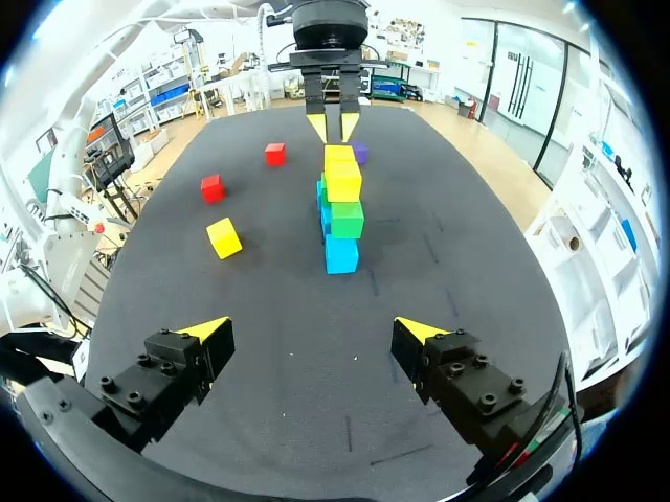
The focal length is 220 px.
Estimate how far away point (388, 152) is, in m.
0.397
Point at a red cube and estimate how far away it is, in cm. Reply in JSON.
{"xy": [213, 188], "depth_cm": 29.6}
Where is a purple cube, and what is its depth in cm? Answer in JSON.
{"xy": [361, 151], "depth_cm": 34.5}
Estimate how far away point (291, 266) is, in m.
0.239
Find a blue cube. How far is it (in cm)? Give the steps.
Pixel: (340, 250)
Opposite edges: (342, 238), (342, 273)
Span in the image = 273 − 238 = 35 px
Actual span ≈ 3.7 cm
Depth = focal length × actual span / span in the image = 220 × 3.7 / 35 = 23.3 cm
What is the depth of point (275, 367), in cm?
17.1
